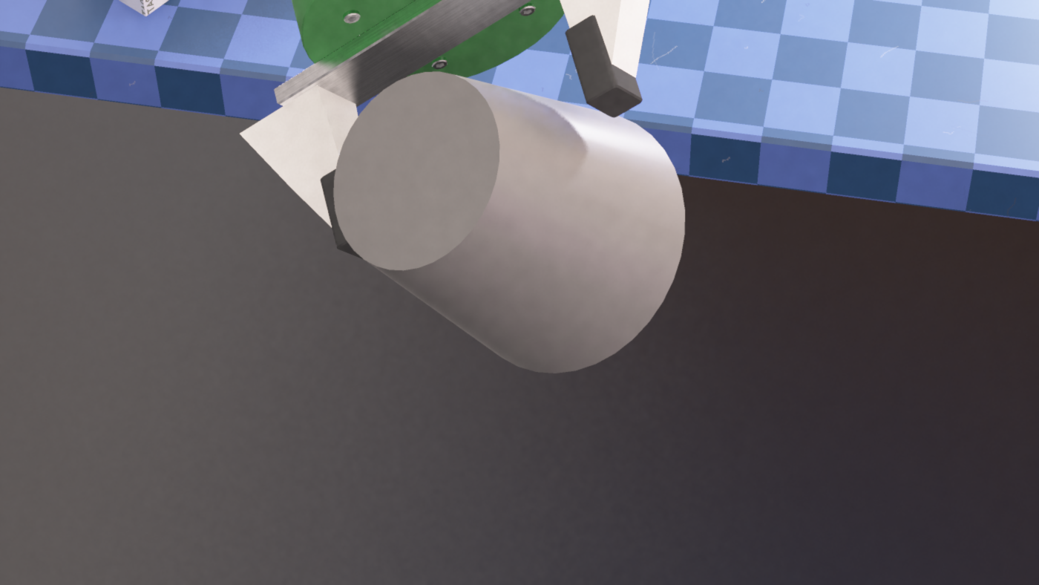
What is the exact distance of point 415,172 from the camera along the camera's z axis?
2.160 feet

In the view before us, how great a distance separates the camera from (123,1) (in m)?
1.09

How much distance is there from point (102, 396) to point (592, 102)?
1.47 m

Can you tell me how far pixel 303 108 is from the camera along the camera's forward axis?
728mm

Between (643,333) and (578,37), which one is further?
(643,333)

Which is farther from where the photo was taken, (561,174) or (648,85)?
(648,85)

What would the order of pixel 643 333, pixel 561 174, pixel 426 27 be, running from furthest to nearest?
pixel 643 333, pixel 426 27, pixel 561 174

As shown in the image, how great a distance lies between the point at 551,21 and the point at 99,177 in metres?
1.58

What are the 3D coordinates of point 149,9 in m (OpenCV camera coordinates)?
(-0.166, -0.127, 1.087)

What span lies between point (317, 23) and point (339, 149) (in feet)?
0.13

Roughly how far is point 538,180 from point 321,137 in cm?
9.6

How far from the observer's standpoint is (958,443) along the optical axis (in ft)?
6.69

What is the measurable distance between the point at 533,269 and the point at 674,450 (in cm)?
138.8

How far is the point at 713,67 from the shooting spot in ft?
3.48

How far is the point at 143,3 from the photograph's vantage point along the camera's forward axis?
1081 mm

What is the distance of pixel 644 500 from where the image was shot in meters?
2.00

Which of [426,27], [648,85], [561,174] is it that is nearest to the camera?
[561,174]

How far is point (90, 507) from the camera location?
2.01 metres

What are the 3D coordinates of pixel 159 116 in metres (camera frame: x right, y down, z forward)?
(-0.346, -0.168, 2.317)

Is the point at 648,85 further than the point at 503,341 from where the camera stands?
Yes

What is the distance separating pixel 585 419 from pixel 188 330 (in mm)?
365

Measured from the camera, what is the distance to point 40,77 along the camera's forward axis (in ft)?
3.57

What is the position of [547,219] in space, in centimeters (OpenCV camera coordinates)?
(0.8, -2.0, 65.7)
